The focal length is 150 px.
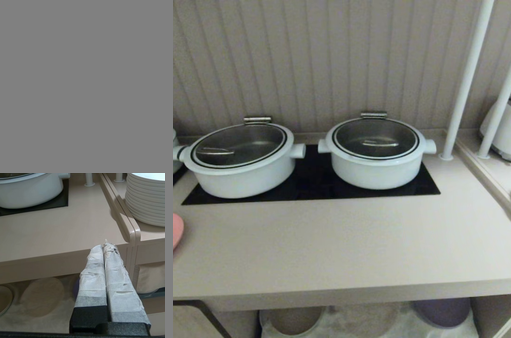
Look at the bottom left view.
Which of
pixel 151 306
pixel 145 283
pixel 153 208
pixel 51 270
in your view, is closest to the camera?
pixel 153 208

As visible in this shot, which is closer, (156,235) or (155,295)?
(156,235)

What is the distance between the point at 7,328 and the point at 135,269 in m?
0.64

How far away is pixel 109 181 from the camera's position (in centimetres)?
63.4

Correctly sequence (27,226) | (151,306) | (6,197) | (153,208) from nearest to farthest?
(153,208), (27,226), (6,197), (151,306)

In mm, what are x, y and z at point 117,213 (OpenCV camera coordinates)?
(110, -132, 454)

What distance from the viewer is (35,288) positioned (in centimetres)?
82.5

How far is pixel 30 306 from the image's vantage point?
74.9 cm

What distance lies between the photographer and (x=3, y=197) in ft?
1.87

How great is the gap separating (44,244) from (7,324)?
524 millimetres

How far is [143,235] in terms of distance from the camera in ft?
1.25

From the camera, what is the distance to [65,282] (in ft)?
2.66

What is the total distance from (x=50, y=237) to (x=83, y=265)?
0.411 feet

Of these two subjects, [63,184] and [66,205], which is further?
[63,184]

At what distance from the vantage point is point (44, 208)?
0.58 m

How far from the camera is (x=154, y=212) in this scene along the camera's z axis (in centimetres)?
37.3

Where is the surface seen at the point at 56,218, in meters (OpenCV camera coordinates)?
(-0.089, -0.126, 0.511)

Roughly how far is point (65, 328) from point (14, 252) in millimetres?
438

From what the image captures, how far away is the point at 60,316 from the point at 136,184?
2.040 feet

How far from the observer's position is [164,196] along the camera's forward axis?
335 mm

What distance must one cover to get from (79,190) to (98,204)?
179 millimetres

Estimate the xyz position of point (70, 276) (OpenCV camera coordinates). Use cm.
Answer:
(-6.5, 12.0, 82.5)

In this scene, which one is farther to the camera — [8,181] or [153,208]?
[8,181]
